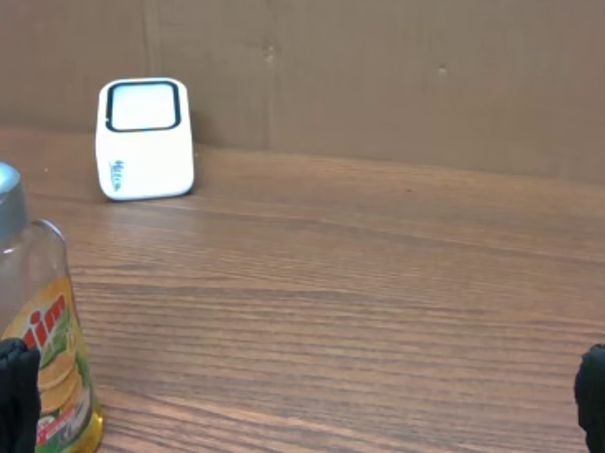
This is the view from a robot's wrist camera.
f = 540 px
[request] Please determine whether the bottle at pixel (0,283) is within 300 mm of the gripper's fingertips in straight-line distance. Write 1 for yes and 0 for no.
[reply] 1
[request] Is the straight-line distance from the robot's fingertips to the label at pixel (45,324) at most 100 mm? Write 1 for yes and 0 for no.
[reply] 0
